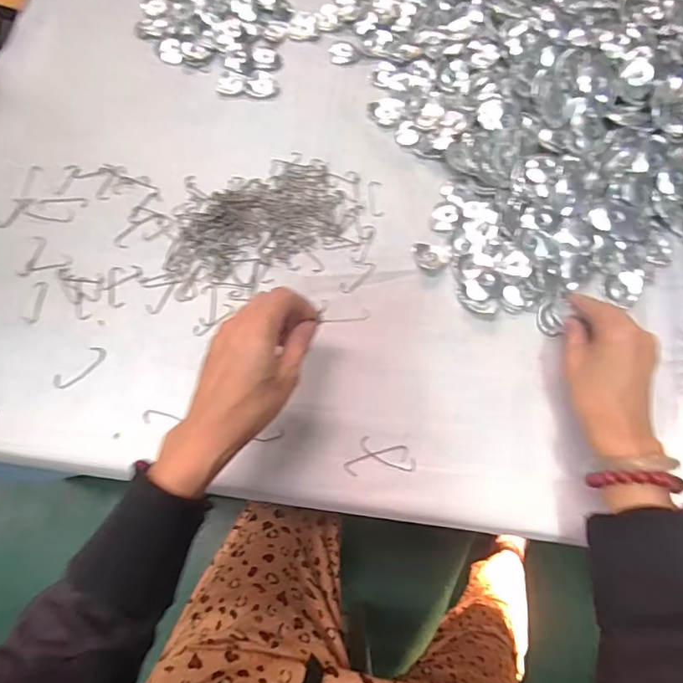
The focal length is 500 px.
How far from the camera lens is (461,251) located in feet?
1.59

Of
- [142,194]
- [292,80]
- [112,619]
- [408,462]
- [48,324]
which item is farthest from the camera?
[292,80]

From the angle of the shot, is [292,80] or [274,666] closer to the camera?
[274,666]

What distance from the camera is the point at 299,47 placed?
58.5cm

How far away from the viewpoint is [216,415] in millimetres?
312

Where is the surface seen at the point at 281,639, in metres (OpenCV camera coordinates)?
(-0.056, 0.279, 0.468)

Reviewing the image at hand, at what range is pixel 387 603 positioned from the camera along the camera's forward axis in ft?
3.27

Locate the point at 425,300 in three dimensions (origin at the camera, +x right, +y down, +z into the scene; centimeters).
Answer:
(8.1, -4.0, 47.8)

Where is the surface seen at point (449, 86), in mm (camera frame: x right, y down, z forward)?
(118, -279, 539)

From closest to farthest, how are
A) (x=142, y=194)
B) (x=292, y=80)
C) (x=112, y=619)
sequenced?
1. (x=112, y=619)
2. (x=142, y=194)
3. (x=292, y=80)

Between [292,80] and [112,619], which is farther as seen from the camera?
[292,80]

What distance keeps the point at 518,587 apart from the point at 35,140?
3.358ft

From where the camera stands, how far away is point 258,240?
0.50 m

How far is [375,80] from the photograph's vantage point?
564 mm

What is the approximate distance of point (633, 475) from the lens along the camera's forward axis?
1.098 feet

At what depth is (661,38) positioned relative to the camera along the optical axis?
0.51 metres

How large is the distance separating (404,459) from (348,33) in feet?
1.64

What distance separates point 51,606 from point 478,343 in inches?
14.83

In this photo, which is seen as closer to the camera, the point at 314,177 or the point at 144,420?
the point at 144,420

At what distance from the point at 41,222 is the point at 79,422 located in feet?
0.70

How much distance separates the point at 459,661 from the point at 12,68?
0.85 metres

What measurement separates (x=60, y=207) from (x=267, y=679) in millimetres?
487

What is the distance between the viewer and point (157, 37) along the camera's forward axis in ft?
1.91
